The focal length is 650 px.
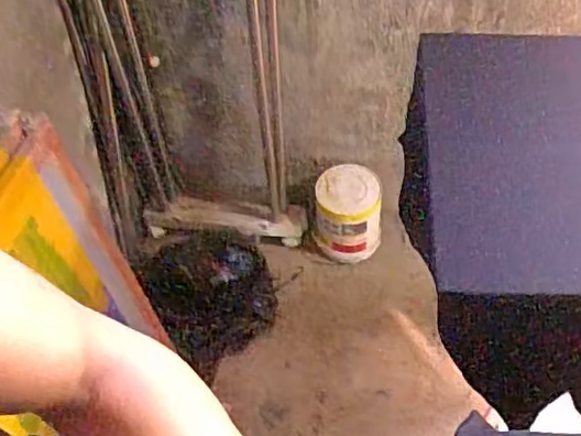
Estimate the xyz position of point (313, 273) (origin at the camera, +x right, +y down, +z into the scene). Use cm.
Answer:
(6.2, 15.0, 176.1)

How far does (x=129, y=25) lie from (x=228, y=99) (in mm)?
283

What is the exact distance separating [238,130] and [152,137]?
0.688 feet

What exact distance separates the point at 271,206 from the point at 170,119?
34.7cm

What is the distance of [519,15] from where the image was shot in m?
1.351

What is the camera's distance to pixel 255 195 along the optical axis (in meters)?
1.733

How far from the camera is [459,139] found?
3.373ft

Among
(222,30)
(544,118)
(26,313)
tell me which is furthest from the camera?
(222,30)

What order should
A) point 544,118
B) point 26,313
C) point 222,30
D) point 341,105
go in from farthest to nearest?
point 341,105 > point 222,30 > point 544,118 > point 26,313

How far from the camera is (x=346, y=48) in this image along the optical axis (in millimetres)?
1397

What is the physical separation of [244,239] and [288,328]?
0.848 ft

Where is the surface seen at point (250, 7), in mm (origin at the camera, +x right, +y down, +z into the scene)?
(-78, -418, 1294)

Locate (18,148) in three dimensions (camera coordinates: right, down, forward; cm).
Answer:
(-41.6, -10.8, 103.6)

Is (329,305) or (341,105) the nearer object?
(341,105)

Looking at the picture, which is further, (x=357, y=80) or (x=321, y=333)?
(x=321, y=333)

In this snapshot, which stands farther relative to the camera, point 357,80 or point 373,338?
point 373,338

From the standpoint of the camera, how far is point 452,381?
154.2 cm

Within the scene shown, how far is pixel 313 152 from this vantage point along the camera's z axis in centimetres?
162.1

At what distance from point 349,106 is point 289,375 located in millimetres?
676

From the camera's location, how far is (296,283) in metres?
1.755

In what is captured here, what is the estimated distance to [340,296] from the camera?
1.736m

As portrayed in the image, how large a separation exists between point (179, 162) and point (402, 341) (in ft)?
2.386

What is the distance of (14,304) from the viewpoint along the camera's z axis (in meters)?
0.356
